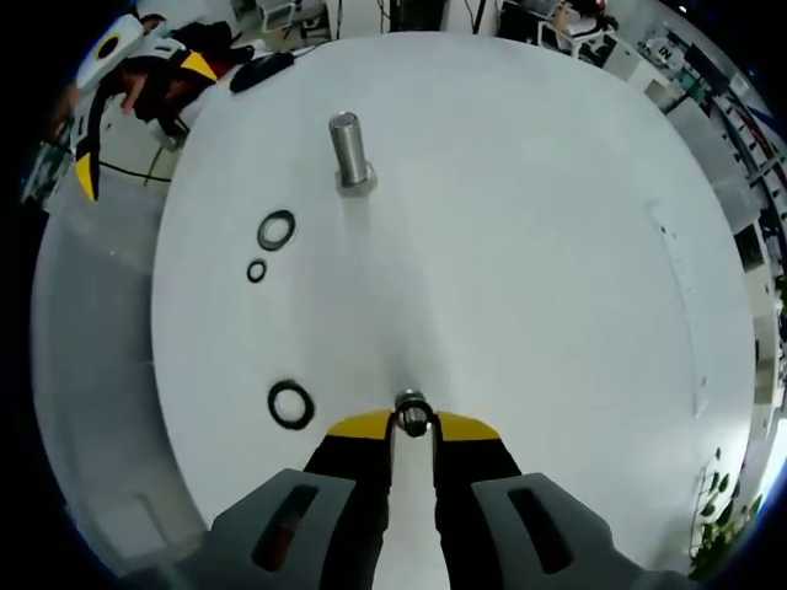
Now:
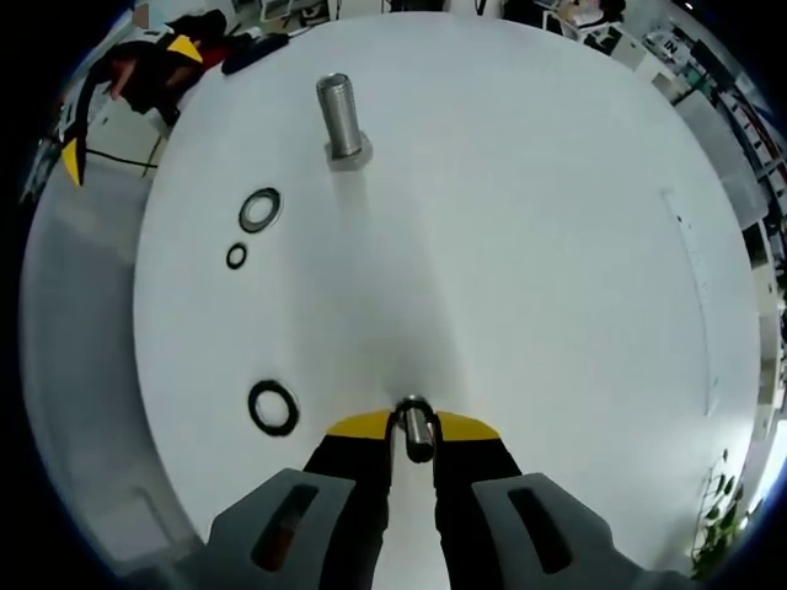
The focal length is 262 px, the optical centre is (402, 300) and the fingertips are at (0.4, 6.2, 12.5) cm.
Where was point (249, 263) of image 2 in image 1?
[268, 278]
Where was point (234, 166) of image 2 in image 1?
[249, 186]
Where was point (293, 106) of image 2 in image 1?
[300, 128]
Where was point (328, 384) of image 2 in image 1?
[340, 383]
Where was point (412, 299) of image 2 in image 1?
[412, 311]
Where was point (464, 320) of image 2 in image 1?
[457, 329]
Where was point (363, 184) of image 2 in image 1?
[369, 209]
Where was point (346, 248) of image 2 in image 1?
[354, 267]
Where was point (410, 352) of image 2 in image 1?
[410, 357]
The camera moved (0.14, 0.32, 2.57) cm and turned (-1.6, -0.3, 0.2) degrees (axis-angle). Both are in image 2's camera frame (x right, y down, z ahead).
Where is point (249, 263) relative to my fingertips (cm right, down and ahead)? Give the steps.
Match in image 1: (268, 278)
Lens distortion: too large to triangulate
Estimated depth ≈ 14.5 cm
Right of the camera ≈ -9.7 cm
Down from the camera ≈ -2.4 cm
From the fingertips = (right, down, depth) - fingertips = (-9.7, -2.4, 14.5) - (0.4, 6.2, 12.5) = (-10.1, -8.6, 2.0) cm
Would closing now pinch that exact spot? no
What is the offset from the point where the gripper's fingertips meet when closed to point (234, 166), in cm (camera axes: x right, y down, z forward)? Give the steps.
Match in image 1: (249, 186)
Lens distortion: too large to triangulate
Estimated depth ≈ 16.1 cm
Right of the camera ≈ -13.8 cm
Down from the camera ≈ -11.0 cm
From the fingertips = (right, down, depth) - fingertips = (-13.8, -11.0, 16.1) - (0.4, 6.2, 12.5) = (-14.2, -17.2, 3.6) cm
Would closing now pinch that exact spot? no
